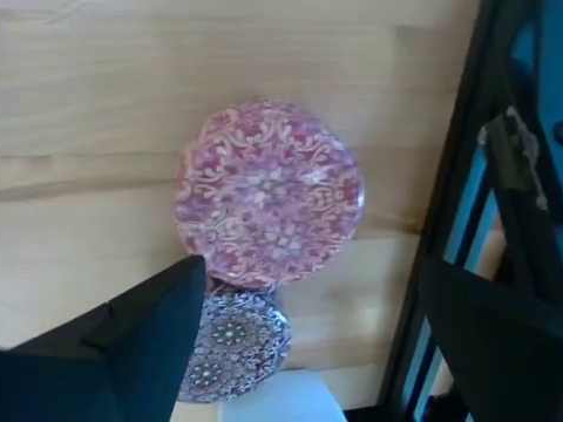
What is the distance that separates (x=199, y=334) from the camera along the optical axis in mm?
141

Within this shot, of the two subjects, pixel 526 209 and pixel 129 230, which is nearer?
pixel 526 209

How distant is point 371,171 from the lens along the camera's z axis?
165 millimetres

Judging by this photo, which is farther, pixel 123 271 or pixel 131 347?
pixel 123 271

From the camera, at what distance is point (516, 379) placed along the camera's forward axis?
0.070 metres

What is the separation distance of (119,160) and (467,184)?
13.8cm

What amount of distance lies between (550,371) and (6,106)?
16.2 centimetres

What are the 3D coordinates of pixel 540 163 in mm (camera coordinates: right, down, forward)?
(81, -15, 118)

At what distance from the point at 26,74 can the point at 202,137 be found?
0.063 m

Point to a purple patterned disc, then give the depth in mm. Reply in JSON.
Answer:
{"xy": [242, 344], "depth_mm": 148}

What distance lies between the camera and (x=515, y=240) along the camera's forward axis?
0.410 feet

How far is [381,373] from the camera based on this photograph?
239 millimetres

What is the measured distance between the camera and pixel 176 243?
0.538 feet

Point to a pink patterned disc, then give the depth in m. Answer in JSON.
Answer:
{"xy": [269, 209], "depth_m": 0.122}

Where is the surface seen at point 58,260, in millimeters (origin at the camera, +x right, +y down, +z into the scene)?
(-93, 21, 158)

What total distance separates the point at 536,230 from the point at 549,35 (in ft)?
0.198

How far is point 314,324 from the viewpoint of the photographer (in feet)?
0.674

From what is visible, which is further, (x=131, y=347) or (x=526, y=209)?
(x=526, y=209)

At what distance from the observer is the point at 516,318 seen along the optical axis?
70 millimetres
